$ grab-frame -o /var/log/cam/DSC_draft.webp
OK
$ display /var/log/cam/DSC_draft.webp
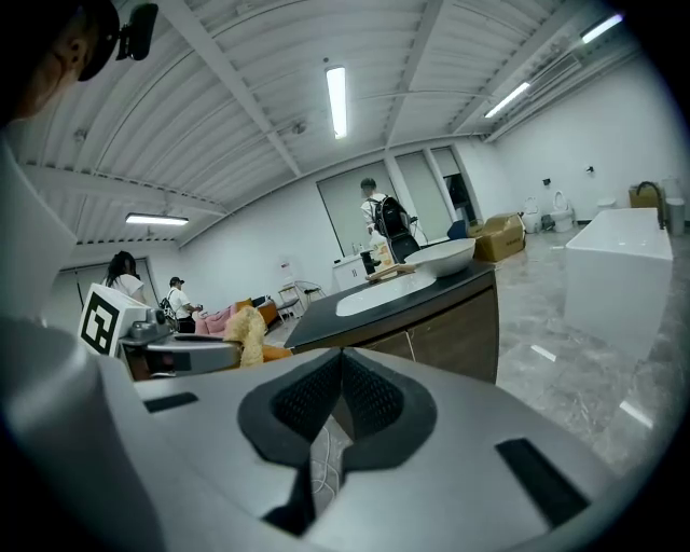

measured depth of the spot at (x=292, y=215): 11 ft.
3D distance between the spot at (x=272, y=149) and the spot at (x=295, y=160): 2 ft.
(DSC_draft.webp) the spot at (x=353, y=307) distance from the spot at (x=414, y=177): 12 ft.
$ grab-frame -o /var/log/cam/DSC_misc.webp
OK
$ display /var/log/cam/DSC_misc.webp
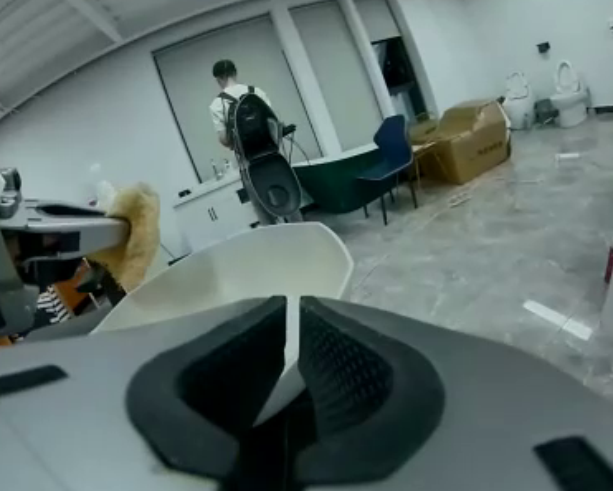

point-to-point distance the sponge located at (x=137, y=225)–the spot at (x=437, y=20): 15 ft.
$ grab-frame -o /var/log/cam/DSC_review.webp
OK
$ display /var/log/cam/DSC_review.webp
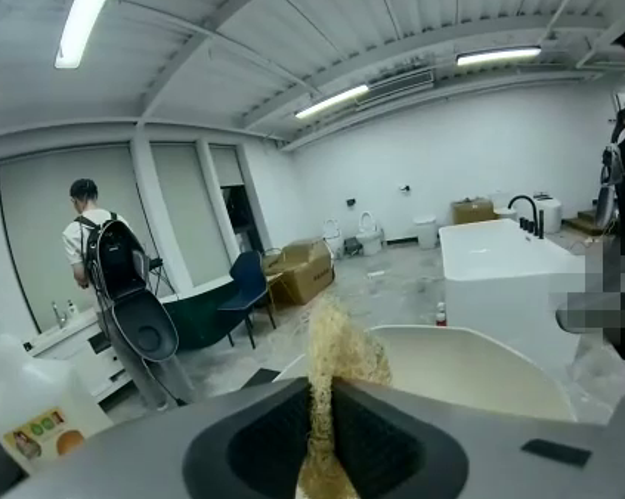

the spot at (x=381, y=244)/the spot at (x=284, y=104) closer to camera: The spot at (x=284, y=104).
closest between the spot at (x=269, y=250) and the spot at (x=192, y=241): The spot at (x=192, y=241).
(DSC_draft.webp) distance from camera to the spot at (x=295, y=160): 9 ft.
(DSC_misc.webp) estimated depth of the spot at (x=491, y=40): 8 ft.
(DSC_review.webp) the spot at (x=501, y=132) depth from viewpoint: 9 ft.
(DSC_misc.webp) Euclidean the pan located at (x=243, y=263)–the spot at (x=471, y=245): 5 ft.
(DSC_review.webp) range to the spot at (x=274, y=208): 14 ft.
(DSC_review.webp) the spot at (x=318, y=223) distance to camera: 16 ft.
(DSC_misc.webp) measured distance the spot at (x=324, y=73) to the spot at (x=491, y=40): 9 ft.
